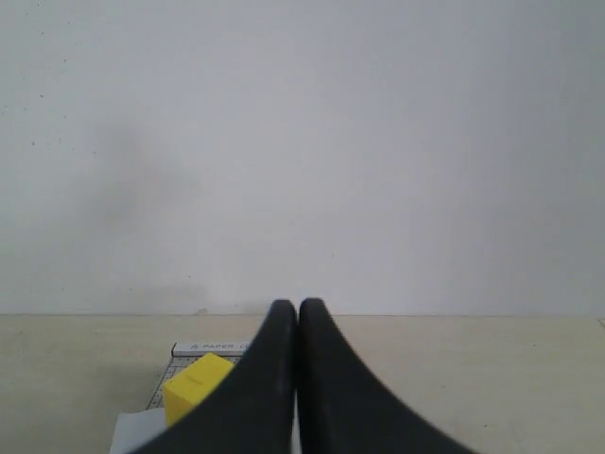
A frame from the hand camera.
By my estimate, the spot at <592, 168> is 61.8cm from the camera.
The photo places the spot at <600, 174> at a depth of 61.9cm.
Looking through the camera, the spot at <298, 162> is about 65.4cm away.
